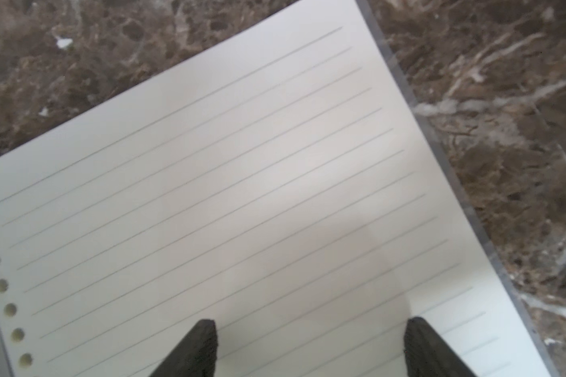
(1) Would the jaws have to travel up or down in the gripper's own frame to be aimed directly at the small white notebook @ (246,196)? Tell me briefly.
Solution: Move up.
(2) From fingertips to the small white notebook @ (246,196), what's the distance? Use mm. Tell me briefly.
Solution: Looks like 54 mm.
